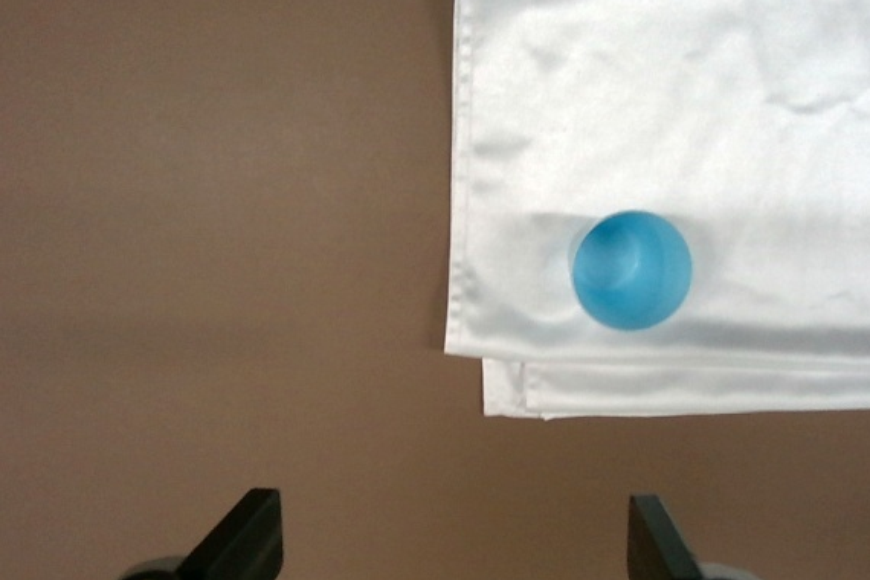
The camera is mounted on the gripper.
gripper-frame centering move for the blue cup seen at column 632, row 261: 11 centimetres right, then 7 centimetres up
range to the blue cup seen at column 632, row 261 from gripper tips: 28 centimetres
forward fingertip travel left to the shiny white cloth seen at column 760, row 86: 28 centimetres
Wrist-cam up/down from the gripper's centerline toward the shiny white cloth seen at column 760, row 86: up
